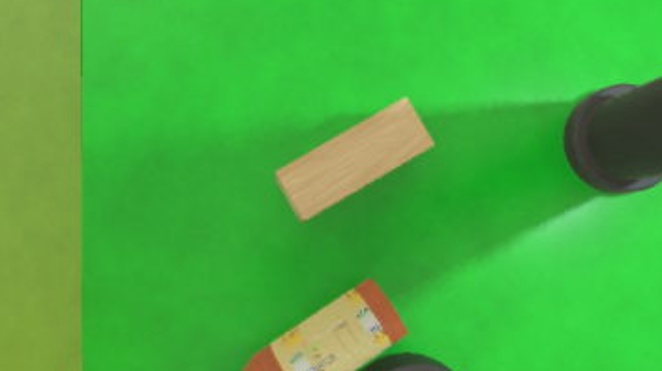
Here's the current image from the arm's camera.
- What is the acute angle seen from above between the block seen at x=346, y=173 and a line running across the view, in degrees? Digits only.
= 31
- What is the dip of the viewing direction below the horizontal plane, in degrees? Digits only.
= 83
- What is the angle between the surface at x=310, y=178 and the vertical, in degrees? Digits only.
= 90
